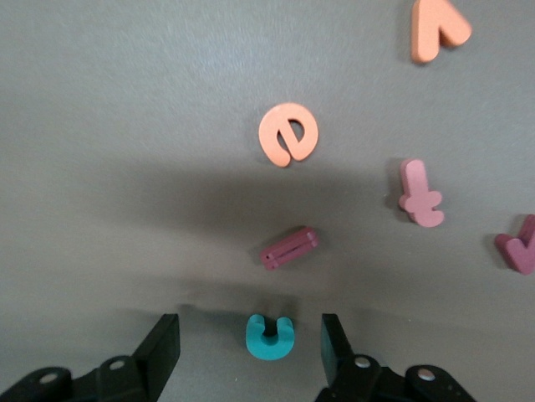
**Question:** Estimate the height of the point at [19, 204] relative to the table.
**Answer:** 0.000 m

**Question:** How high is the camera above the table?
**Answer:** 0.150 m

